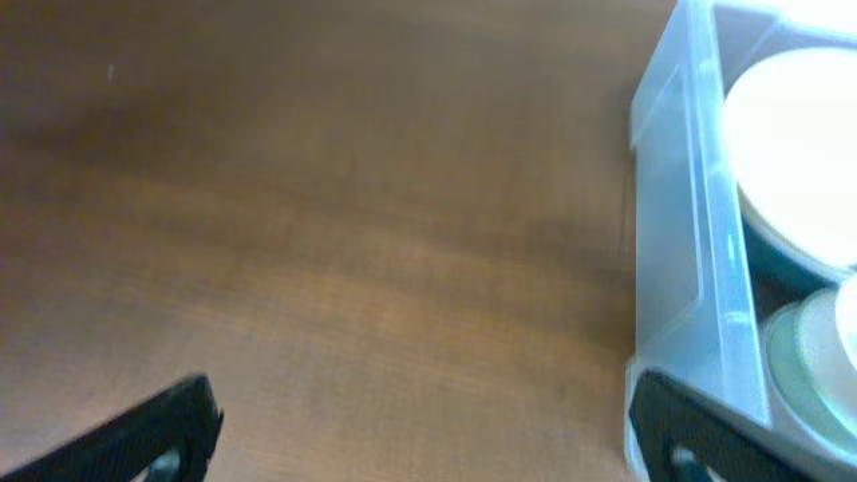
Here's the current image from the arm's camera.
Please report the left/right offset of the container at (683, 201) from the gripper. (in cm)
Right by 15.1 cm.
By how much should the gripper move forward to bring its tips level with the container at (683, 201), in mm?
170 mm.
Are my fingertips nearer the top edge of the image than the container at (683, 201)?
No.
